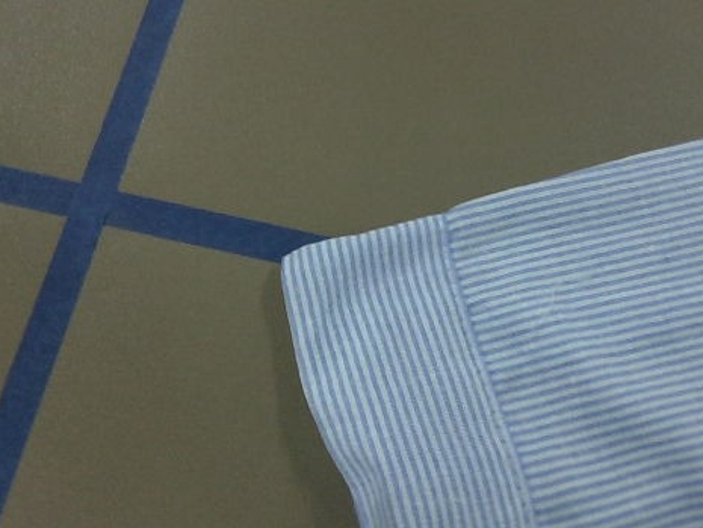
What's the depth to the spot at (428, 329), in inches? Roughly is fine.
Depth: 7 in.

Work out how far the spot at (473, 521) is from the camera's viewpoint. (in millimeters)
It's roughly 162 mm from the lens.

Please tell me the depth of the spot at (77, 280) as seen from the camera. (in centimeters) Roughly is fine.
It's 19 cm away.

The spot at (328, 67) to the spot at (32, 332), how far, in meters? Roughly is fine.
Roughly 0.11 m in a straight line.

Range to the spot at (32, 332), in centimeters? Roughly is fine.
18 cm or so.

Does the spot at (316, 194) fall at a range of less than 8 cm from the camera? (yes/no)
no

